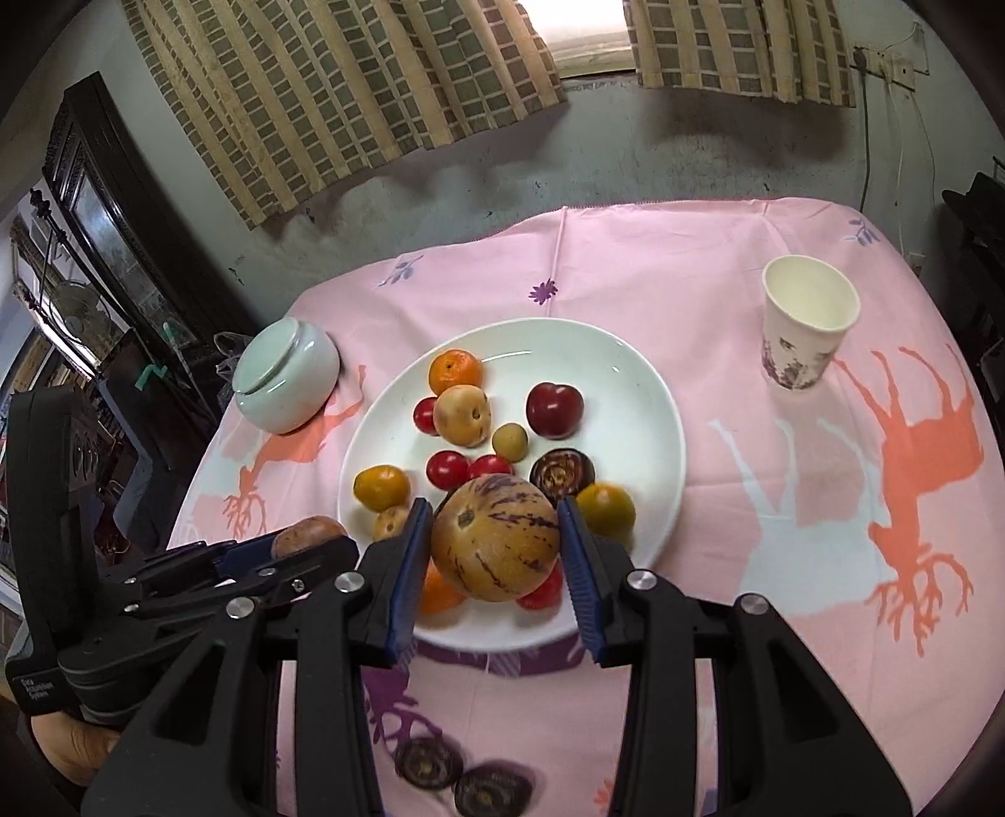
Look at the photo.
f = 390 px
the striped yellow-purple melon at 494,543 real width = 3.8 cm
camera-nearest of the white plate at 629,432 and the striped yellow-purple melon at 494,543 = the striped yellow-purple melon
